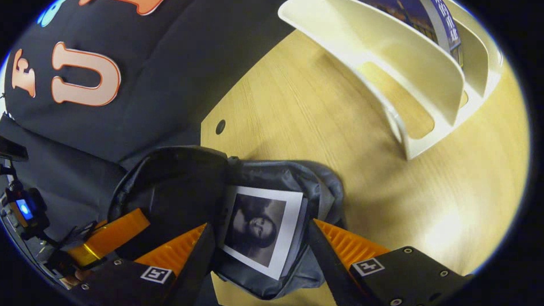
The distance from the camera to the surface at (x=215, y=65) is 48.6 cm.
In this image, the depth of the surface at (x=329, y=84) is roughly 32.9 cm.
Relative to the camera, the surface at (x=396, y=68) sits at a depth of 21.7 cm.
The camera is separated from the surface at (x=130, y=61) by 33.5 cm.
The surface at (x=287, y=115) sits 38.9 cm from the camera.
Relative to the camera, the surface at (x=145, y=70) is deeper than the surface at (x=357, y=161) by 12.9 cm.
